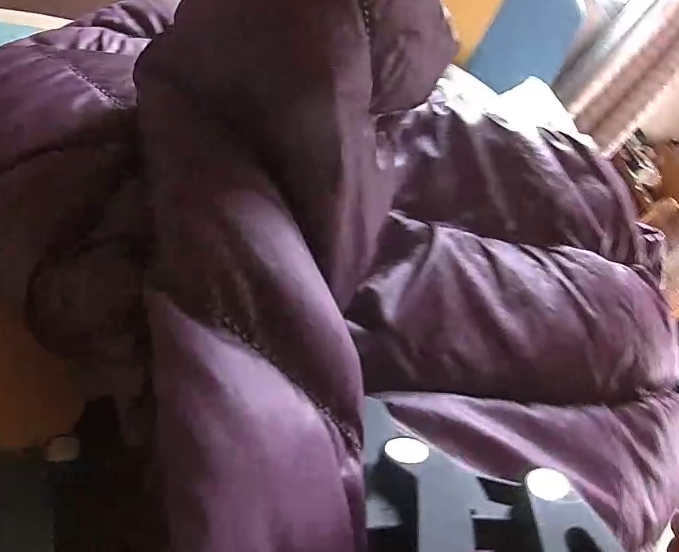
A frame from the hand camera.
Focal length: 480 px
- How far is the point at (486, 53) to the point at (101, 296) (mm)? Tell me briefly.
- roughly 1320 millimeters
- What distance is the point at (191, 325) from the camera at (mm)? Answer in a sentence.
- I'd say 81 millimeters.
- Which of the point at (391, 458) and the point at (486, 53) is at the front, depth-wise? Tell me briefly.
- Going with the point at (391, 458).
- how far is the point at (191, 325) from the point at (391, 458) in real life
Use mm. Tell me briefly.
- 45 millimeters or so.
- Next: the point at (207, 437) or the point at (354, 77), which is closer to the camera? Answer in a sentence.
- Pretty sure it's the point at (207, 437).
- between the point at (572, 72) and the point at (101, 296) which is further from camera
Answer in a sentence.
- The point at (572, 72) is the farther one.
